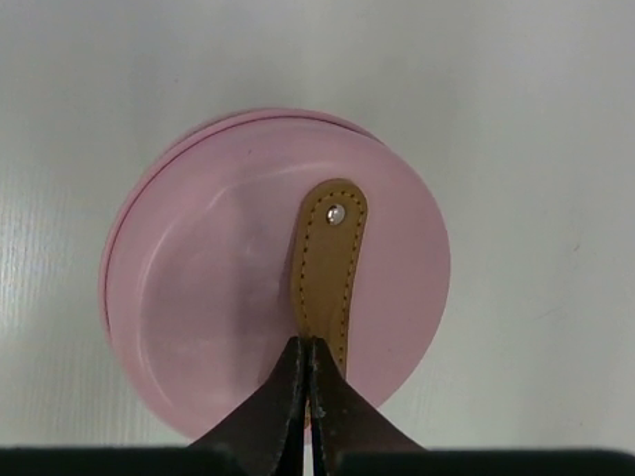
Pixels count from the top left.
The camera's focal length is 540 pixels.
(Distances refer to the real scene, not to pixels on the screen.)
Can you estimate how far the spot at pixel (354, 148) is from the spot at pixel (308, 253)?
Answer: distance from the spot at pixel (308, 253) to the spot at pixel (354, 148) is roughly 3.2 centimetres
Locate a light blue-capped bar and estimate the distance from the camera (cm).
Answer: I don't see any light blue-capped bar in this image.
how far away is the spot at pixel (158, 411) from the tan stitched strap handle at (331, 254)
Answer: The distance of the tan stitched strap handle at (331, 254) from the spot at pixel (158, 411) is about 6.8 centimetres.
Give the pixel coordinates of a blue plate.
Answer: No blue plate in view, so I can't say.
